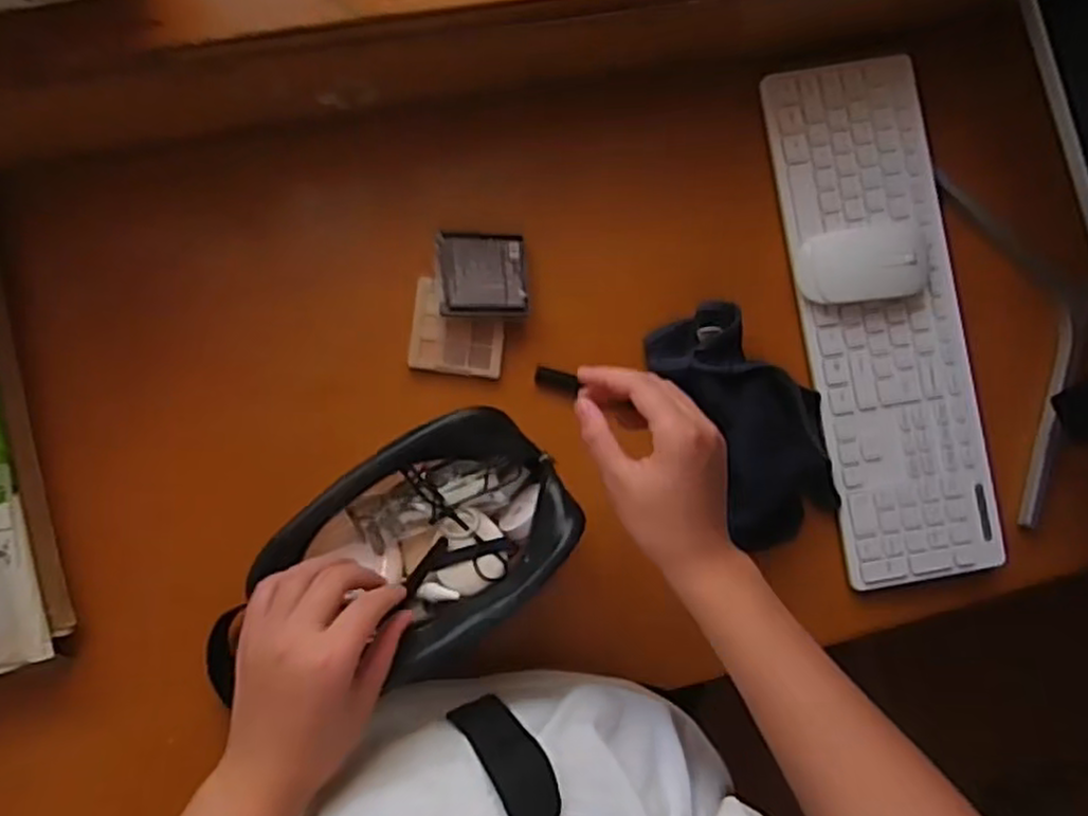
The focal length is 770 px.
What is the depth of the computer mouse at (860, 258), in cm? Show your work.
Endpoints: (794, 272), (927, 256)
True size ≈ 10.8 cm
Size in pixels = √((927 - 794)² + (272 - 256)²) = 134 px
Depth = focal length · true size / size in pixels = 770 · 10.8 / 134 = 62.1 cm
